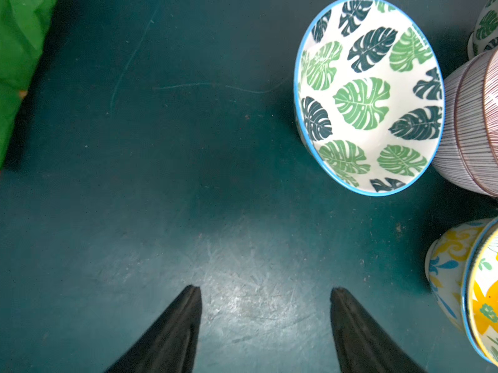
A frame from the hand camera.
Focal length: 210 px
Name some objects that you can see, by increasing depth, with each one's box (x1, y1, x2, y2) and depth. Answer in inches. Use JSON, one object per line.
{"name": "striped bowl", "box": [432, 59, 497, 196], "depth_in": 6.6}
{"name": "green leaf pattern bowl", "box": [294, 1, 444, 196], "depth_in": 7.2}

